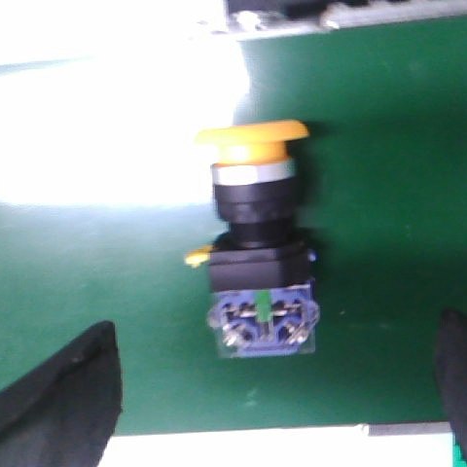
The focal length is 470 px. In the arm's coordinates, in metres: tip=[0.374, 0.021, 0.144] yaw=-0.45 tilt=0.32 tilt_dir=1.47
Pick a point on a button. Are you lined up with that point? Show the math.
Button: at (257, 253)
Going straight down, the gripper lands at: (298, 299)
Offset right in the picture ≈ -0.013 m
Offset up in the picture ≈ 0.018 m
Picture right, in the arm's axes = (cos(yaw), sin(yaw)) = (cos(-0.45), sin(-0.45)) = (0.900, -0.435)
Picture up, in the arm's axes = (-sin(yaw), cos(yaw)) = (0.435, 0.900)
Move = offset right × picture right + offset up × picture up = -0.013 × (0.900, -0.435) + 0.018 × (0.435, 0.900) = (-0.004, 0.022) m
Target = tip + move = (0.374, 0.021) + (-0.004, 0.022) = (0.370, 0.043) m
Distance to move = √((-0.004)² + 0.022²) = 0.022 m
Lined up (within 0.02 m)? 0.022 ≥ 0.02, so no
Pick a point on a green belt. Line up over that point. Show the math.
Green belt: at (431, 195)
Going straight down, the gripper lands at: (298, 299)
Offset right in the picture ≈ 0.051 m
Offset up in the picture ≈ 0.036 m
Picture right, in the arm's axes = (cos(yaw), sin(yaw)) = (cos(-0.45), sin(-0.45)) = (0.900, -0.435)
Picture up, in the arm's axes = (-sin(yaw), cos(yaw)) = (0.435, 0.900)
Move = offset right × picture right + offset up × picture up = 0.051 × (0.900, -0.435) + 0.036 × (0.435, 0.900) = (0.062, 0.010) m
Target = tip + move = (0.374, 0.021) + (0.062, 0.010) = (0.436, 0.031) m
Distance to move = √(0.062² + 0.010²) = 0.063 m
Lined up already (within 0.02 m)? 0.063 ≥ 0.02, so no
